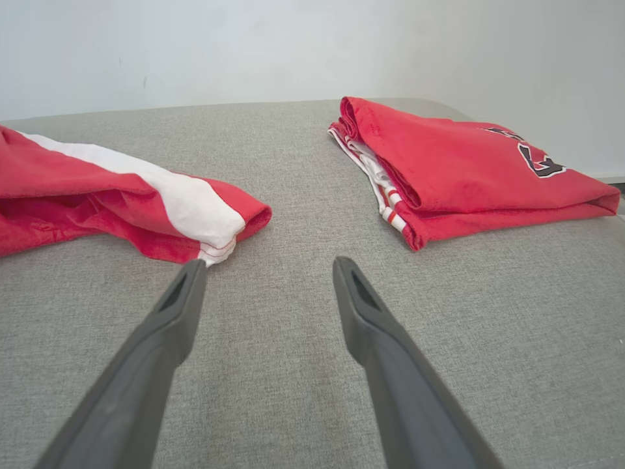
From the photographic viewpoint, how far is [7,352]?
0.150m

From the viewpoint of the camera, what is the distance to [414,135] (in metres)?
0.292

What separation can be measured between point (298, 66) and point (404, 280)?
535mm

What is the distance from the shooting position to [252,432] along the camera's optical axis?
0.467 feet

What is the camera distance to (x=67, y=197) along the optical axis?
195 millimetres

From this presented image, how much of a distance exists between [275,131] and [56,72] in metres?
0.472

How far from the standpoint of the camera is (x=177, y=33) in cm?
53.7

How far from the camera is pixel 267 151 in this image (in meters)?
0.315

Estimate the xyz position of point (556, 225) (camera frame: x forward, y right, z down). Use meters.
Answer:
(0.270, 0.195, -0.007)

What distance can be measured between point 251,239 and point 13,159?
17.3 cm

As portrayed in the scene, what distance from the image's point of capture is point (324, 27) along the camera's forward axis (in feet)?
1.923

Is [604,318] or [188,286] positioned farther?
[604,318]

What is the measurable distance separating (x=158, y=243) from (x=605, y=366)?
0.916ft

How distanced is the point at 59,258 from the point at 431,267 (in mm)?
251

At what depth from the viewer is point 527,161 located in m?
0.307

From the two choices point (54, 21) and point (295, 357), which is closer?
point (295, 357)

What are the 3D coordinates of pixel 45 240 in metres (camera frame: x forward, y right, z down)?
(0.194, -0.180, 0.003)

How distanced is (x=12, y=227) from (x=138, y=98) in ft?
1.586

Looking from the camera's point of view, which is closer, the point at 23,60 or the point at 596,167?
the point at 23,60

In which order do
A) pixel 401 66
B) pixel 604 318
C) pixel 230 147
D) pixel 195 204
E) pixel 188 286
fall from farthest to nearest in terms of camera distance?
1. pixel 401 66
2. pixel 230 147
3. pixel 604 318
4. pixel 195 204
5. pixel 188 286

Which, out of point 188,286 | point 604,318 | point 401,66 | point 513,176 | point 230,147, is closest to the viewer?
point 188,286

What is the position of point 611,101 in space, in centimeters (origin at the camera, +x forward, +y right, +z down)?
(81.0, 70.8, -31.4)

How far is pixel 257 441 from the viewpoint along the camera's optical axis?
0.140m
